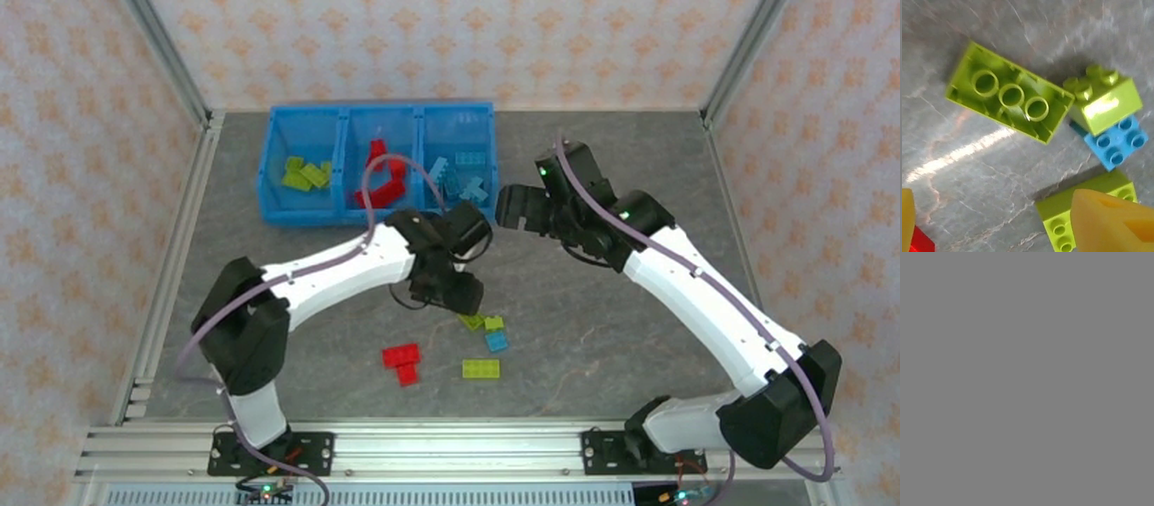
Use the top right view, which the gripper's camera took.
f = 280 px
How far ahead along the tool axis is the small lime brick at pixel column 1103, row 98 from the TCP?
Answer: 63 mm.
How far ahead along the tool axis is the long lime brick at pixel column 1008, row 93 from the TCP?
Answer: 71 mm.
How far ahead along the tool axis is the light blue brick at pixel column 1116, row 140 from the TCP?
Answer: 72 mm.
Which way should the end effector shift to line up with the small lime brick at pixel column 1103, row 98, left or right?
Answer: Right.
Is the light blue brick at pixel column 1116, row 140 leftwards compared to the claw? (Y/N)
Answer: N.
